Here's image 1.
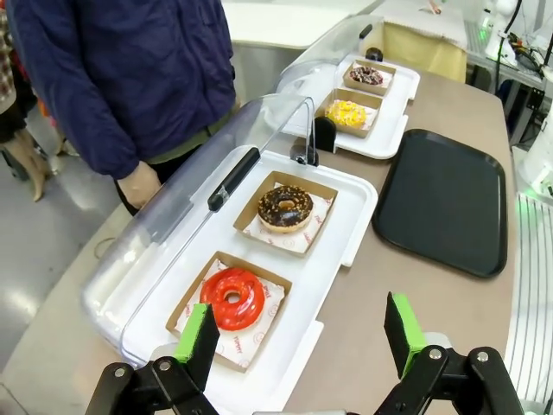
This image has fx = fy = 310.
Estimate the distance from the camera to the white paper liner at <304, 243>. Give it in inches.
About 19.8 in
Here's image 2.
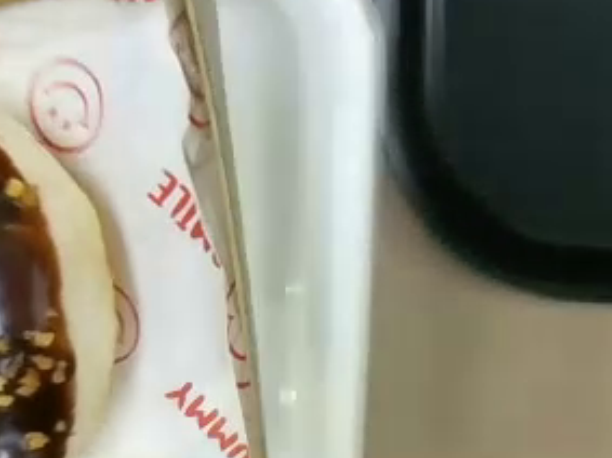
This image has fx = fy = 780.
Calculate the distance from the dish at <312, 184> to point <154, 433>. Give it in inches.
About 3.4 in
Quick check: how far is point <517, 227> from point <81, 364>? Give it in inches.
About 5.6 in
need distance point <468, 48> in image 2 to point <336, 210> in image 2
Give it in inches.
About 2.4 in
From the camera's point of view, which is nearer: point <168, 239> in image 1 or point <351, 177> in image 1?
Point <168, 239> in image 1
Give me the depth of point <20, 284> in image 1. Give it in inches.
About 57.3 in
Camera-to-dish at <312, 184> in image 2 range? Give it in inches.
About 8.3 in
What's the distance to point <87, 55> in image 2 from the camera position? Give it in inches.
About 5.4 in
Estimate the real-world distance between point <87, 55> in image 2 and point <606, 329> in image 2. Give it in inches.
About 6.7 in
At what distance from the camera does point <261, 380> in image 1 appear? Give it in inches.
About 14.6 in
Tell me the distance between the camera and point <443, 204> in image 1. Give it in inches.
About 21.5 in
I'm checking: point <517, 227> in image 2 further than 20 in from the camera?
No
